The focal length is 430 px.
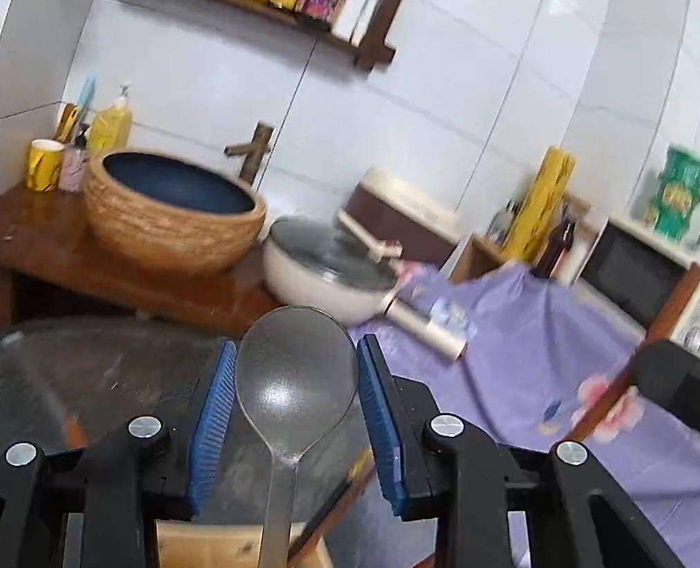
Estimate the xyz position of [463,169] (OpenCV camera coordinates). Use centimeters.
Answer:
(34.9, -33.8, 122.4)

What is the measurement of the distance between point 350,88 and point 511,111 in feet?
1.73

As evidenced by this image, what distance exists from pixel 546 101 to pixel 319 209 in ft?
2.70

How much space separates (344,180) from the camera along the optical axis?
1142 millimetres

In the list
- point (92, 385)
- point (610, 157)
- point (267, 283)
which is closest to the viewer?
point (92, 385)

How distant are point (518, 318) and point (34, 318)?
1123 millimetres

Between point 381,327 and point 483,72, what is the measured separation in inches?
31.74

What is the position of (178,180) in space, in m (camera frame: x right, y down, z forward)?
(-0.396, -0.238, 0.906)

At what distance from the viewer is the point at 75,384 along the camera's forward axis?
42.6 centimetres

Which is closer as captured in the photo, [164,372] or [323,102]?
[164,372]

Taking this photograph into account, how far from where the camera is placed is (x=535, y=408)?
82.6 cm

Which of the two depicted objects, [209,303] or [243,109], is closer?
[209,303]

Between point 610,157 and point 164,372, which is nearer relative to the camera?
point 164,372

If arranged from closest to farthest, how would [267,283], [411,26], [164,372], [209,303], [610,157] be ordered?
[164,372], [209,303], [267,283], [411,26], [610,157]

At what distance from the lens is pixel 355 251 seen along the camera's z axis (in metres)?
0.90

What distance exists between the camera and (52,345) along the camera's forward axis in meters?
0.45

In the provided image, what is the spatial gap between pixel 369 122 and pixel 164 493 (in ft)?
3.69

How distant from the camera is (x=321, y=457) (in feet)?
1.74

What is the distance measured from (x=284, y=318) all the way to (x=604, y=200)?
4.119 feet

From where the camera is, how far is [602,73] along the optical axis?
1.10 meters

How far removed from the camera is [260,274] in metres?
0.91

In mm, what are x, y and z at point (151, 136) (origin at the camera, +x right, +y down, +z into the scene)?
(-503, -371, 946)

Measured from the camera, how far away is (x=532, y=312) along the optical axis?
1002mm
